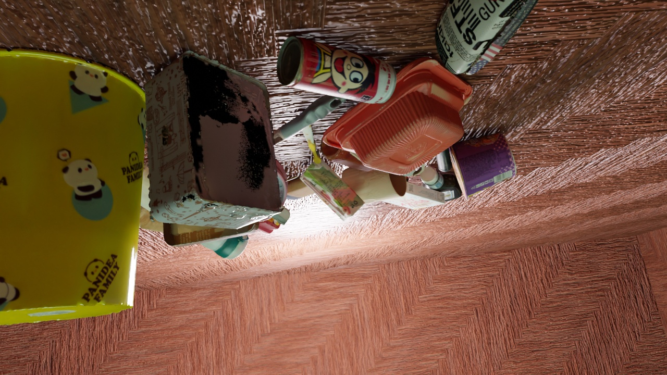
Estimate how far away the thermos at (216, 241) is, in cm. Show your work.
Edge pixels: (141, 192), (246, 247)
Real size across the line of sight: about 20.7 cm
Apparent size = sqrt((246 - 141)^2 + (247 - 192)^2) = 119 px
Focal length: about 480 px
Distance = focal length * real size / apparent size = 480 * 20.7 / 119 = 83.5 cm
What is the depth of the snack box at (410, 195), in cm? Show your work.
Edge pixels: (383, 201), (444, 202)
Real size across the line of sight: about 13.5 cm
Apparent size = sqrt((444 - 383)^2 + (202 - 201)^2) = 61 px
Distance = focal length * real size / apparent size = 480 * 13.5 / 61 = 106.2 cm
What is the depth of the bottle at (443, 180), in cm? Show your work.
Edge pixels: (423, 167), (461, 195)
Real size across the line of sight: about 10.6 cm
Apparent size = sqrt((461 - 423)^2 + (195 - 167)^2) = 47 px
Distance = focal length * real size / apparent size = 480 * 10.6 / 47 = 108.3 cm
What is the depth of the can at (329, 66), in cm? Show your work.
Edge pixels: (278, 57), (395, 86)
Real size across the line of sight: about 13.7 cm
Apparent size = sqrt((395 - 278)^2 + (86 - 57)^2) = 121 px
Distance = focal length * real size / apparent size = 480 * 13.7 / 121 = 54.3 cm
